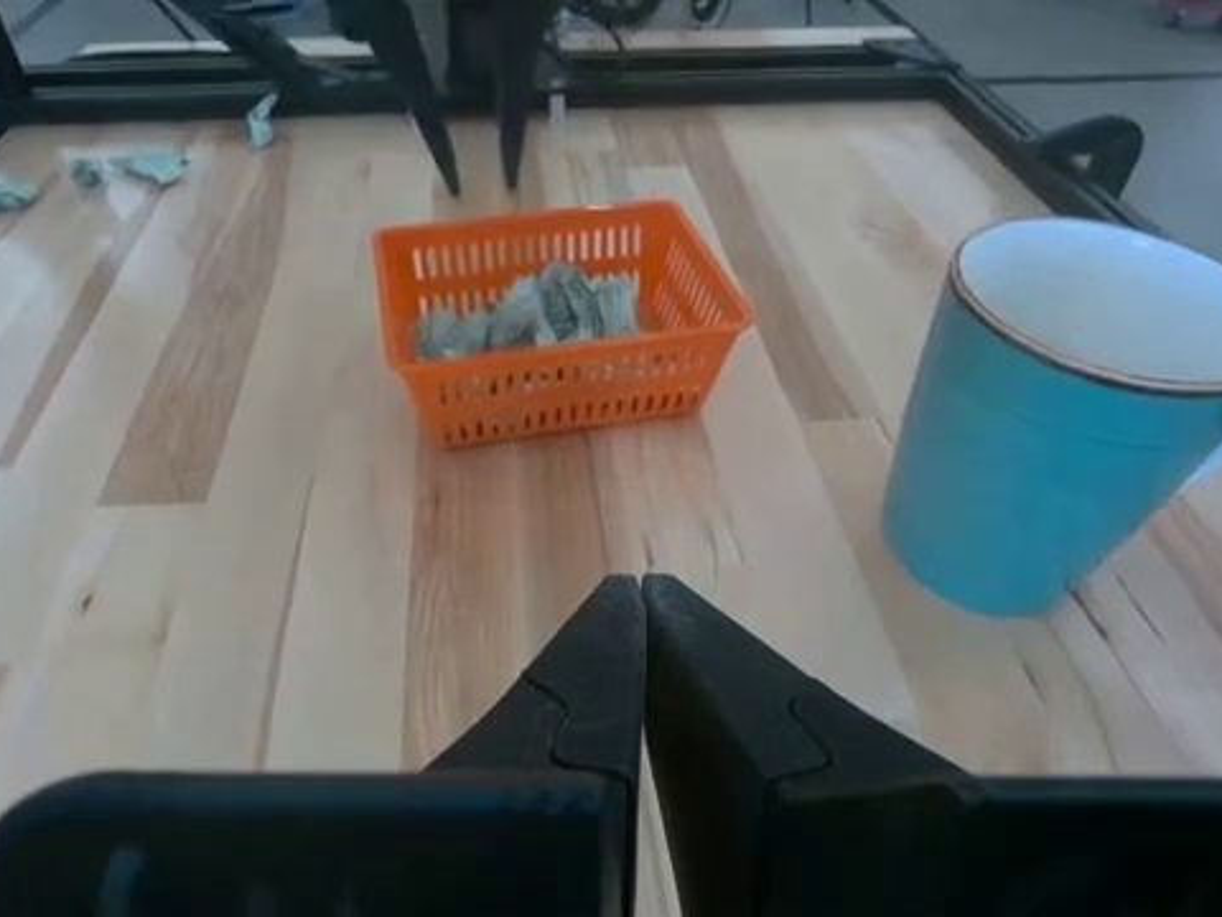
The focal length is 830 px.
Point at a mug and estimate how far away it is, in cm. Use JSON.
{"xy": [1113, 360], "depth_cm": 22.6}
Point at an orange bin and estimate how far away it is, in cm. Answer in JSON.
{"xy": [548, 390], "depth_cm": 35.0}
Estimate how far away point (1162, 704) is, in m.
0.28
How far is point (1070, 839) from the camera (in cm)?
3.6
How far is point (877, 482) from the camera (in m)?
0.35
